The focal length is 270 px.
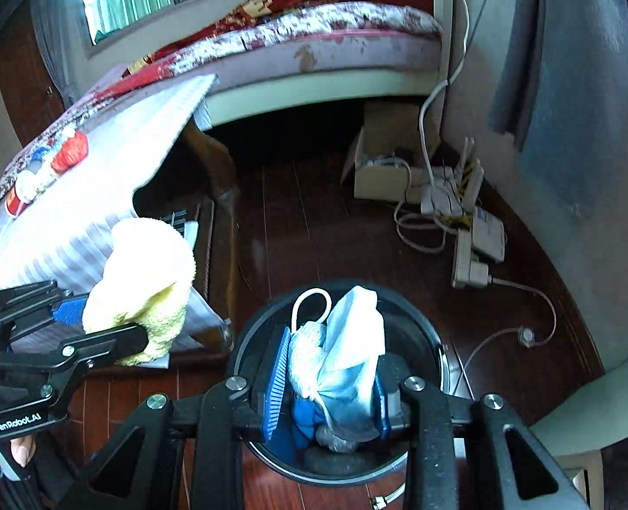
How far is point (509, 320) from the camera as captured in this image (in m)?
0.477

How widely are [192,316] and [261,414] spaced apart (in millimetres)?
267

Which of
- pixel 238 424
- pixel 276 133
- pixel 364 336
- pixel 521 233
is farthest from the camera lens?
pixel 276 133

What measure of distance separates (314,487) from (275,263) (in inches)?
20.29

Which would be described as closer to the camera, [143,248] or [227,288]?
[143,248]

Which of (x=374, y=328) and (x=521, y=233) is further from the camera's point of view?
(x=521, y=233)

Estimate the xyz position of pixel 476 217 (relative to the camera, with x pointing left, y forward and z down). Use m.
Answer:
(-0.429, 0.614, -0.104)

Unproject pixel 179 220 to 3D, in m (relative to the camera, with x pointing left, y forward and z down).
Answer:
(0.384, 0.697, -0.101)

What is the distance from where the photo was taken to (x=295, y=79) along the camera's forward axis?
2.061 ft

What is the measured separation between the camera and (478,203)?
0.713m

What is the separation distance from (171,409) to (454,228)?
708mm

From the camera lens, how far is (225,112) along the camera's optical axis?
26.01 inches

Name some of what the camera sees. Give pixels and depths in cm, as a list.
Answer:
- dark wood floor (319, 225): 73.5 cm
- crumpled blue face mask (350, 351): 8.3 cm
- black trash bin (429, 343): 26.5 cm
- bed (319, 42): 54.5 cm
- cardboard box (385, 168): 67.9 cm
- power strip (468, 264): 52.9 cm

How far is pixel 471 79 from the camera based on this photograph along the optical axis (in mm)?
573

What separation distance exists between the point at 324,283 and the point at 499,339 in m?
0.431

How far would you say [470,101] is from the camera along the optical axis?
0.623 meters

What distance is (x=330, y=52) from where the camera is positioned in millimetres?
574

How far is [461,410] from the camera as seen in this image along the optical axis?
0.061m
